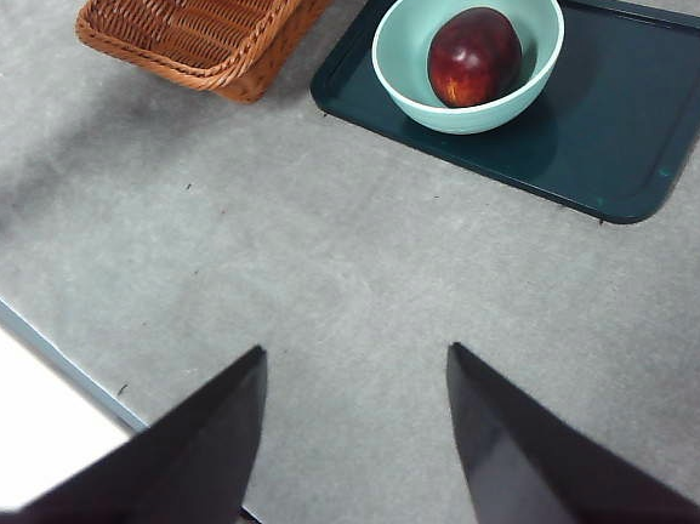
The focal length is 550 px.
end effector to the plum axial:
25.8 cm.
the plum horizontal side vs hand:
Right.
